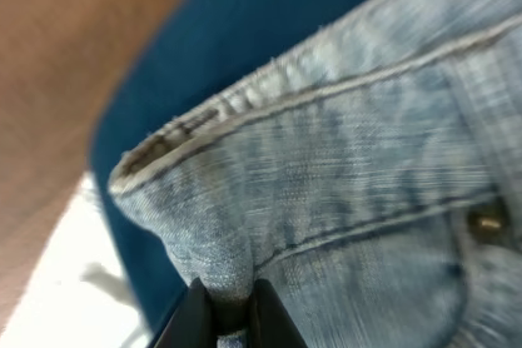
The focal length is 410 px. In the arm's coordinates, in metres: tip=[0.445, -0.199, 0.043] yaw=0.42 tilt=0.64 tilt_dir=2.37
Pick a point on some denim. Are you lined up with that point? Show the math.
Denim: pixel (451, 107)
Going straight down, the gripper lands at: (264, 278)
Gap right in the picture ≈ 0.056 m
Gap up in the picture ≈ 0.051 m
Picture right, in the arm's axes = (cos(yaw), sin(yaw)) = (cos(0.42), sin(0.42)) = (0.913, 0.408)
Picture up, in the arm's axes = (-sin(yaw), cos(yaw)) = (-0.408, 0.913)
Move = gap right × picture right + gap up × picture up = 0.056 × (0.913, 0.408) + 0.051 × (-0.408, 0.913) = (0.030, 0.069) m
Target = tip + move = (0.445, -0.199) + (0.030, 0.069) = (0.475, -0.130) m
Length of the move = √(0.030² + 0.069²) = 0.075 m
Lined up (within 0.02 m)? 0.075 ≥ 0.02, so no
